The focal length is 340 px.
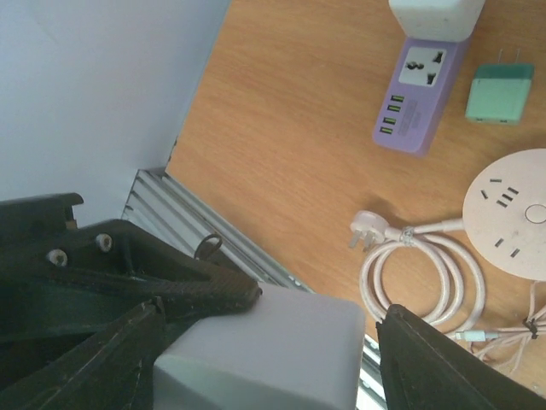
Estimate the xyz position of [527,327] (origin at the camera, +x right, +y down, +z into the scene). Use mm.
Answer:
(201, 97, 259)

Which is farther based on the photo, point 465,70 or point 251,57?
point 251,57

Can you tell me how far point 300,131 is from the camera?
41.5 centimetres

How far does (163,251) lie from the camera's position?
130 mm

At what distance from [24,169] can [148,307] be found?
1.681 ft

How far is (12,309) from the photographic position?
0.095 meters

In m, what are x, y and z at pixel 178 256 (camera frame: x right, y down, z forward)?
(-0.035, 0.020, 0.127)

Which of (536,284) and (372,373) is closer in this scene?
(536,284)

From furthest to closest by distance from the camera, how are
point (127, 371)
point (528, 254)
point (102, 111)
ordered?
point (102, 111) > point (528, 254) > point (127, 371)

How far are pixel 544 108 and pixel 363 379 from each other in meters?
0.304

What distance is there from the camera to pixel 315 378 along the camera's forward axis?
0.077 metres

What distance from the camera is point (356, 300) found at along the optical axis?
363 mm

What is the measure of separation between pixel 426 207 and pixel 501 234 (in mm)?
71

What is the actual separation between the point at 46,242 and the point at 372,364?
1.102 feet

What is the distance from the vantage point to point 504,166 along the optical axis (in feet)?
0.872

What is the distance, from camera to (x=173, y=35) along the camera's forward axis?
522 mm

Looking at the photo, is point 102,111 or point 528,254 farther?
point 102,111

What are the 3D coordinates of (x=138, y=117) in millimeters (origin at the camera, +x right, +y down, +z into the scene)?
(-219, -141, 555)

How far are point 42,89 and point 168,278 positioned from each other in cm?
44.7

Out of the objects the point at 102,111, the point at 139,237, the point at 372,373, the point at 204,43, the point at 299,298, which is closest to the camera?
the point at 299,298

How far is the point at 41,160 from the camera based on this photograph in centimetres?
48.5

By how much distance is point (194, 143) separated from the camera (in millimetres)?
530

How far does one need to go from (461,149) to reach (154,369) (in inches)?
12.60
